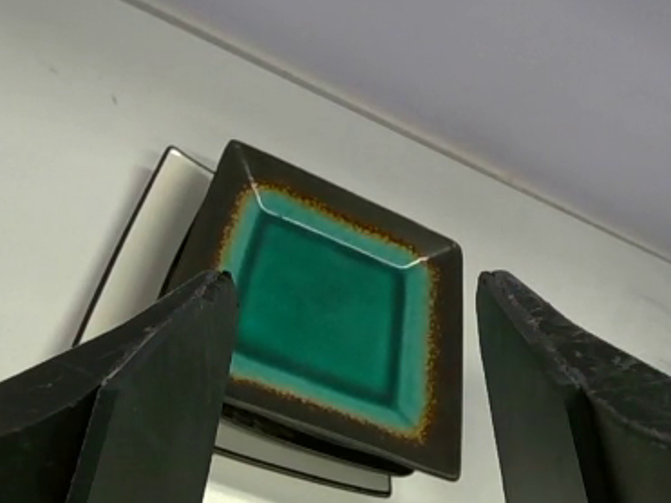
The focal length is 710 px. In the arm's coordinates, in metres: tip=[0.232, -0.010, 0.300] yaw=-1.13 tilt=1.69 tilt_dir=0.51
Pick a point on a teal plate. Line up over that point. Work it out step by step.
Teal plate: pixel (335, 294)
Where the gripper would land: below the image
Error right in the image ≈ 0.104 m
Error up in the image ≈ 0.211 m
Image right, in the arm's axes = (cos(yaw), sin(yaw)) = (cos(-1.13), sin(-1.13)) = (0.427, -0.904)
Image up, in the arm's axes = (-sin(yaw), cos(yaw)) = (0.904, 0.427)
Move = error right × image right + error up × image up = 0.104 × (0.427, -0.904) + 0.211 × (0.904, 0.427) = (0.235, -0.004) m
Goal = tip + move = (0.232, -0.010) + (0.235, -0.004) = (0.467, -0.014) m
Distance to move = √(0.235² + (-0.004)²) = 0.235 m
Lined up to begin with (within 0.02 m)? 0.235 ≥ 0.02, so no
